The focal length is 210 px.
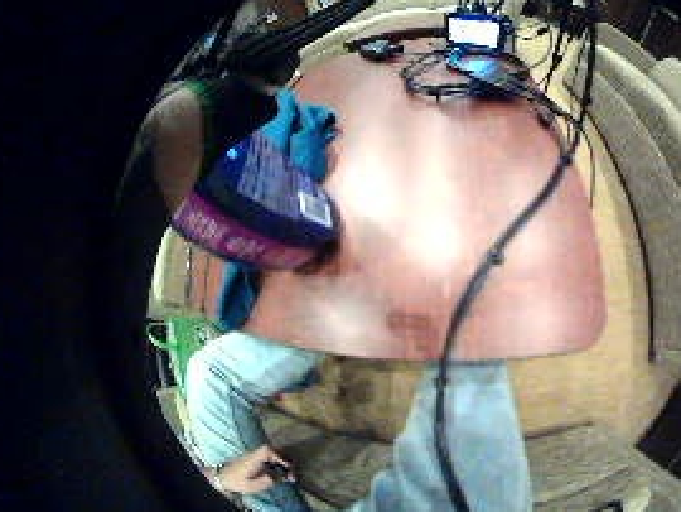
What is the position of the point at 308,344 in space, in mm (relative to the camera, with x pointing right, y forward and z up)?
(-42, 225, -96)

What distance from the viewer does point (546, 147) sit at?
125mm

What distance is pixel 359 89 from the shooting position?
0.31 m

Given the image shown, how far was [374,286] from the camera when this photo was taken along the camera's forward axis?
196 millimetres

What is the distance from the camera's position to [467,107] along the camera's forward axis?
0.19 metres

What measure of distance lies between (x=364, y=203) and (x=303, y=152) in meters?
0.11

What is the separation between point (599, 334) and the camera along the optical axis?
64mm

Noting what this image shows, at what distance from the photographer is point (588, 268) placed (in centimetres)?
8.3

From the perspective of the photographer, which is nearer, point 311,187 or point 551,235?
point 551,235

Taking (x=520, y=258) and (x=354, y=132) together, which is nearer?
(x=520, y=258)

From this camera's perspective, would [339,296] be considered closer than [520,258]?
No

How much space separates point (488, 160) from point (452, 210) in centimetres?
7.4

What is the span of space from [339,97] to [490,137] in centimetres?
29.7

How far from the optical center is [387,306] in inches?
7.31

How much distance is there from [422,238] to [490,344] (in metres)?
0.12

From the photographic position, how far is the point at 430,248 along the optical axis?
17.5 centimetres

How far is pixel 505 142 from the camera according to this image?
0.504 feet

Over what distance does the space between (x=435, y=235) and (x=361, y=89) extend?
0.32 meters

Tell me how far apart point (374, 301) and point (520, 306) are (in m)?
0.13

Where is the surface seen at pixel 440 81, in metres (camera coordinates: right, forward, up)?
(0.124, 0.238, 0.296)

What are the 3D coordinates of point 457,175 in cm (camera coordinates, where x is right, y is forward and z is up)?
(11.2, 17.5, 8.5)
